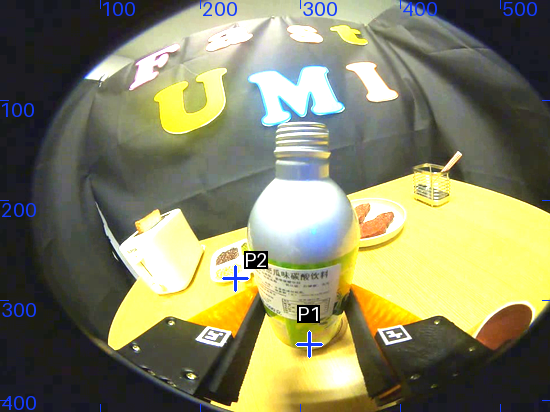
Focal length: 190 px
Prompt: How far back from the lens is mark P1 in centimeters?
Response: 11.3 cm

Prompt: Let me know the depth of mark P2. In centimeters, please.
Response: 33.9 cm

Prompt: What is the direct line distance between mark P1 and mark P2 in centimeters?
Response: 25.1 cm

